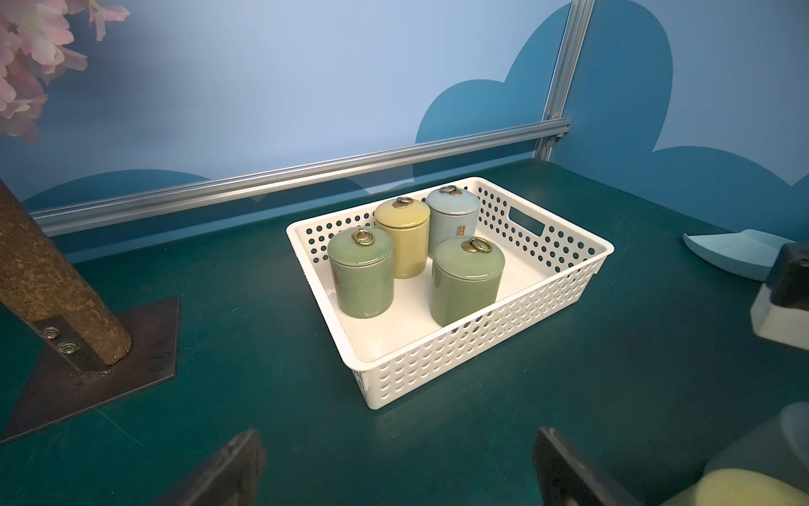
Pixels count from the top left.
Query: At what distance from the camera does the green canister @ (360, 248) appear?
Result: 31.3 centimeters
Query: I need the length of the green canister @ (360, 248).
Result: 10.3 centimeters
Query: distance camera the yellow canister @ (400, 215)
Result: 36.5 centimeters
